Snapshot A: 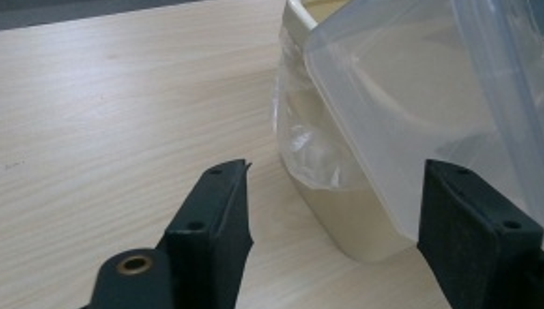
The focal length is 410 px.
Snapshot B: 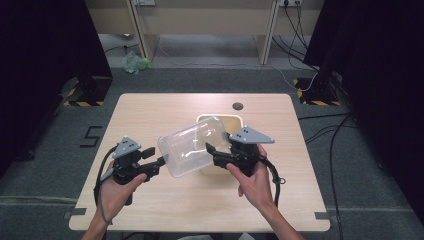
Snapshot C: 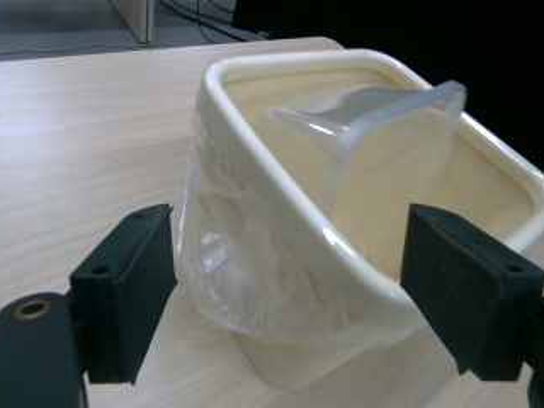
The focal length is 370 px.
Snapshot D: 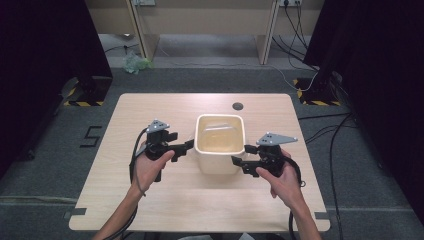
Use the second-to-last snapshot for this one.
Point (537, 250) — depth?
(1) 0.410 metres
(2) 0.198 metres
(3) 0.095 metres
(1)
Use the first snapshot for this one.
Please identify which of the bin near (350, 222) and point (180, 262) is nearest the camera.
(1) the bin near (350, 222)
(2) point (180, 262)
(2)
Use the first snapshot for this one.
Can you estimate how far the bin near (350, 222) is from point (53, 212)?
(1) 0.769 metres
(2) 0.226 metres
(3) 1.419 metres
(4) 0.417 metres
(2)
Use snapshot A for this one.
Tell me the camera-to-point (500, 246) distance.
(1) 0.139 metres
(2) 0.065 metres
(2)
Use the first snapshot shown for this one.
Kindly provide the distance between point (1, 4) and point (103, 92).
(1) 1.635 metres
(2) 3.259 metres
(1)
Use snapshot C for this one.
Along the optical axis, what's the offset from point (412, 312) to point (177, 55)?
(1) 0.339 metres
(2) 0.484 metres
(1)
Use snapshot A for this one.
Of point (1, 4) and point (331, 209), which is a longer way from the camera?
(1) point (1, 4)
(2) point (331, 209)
(1)
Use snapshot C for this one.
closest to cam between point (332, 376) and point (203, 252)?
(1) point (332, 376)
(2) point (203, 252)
(2)
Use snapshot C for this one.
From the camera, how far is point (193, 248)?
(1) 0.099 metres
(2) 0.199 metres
(2)
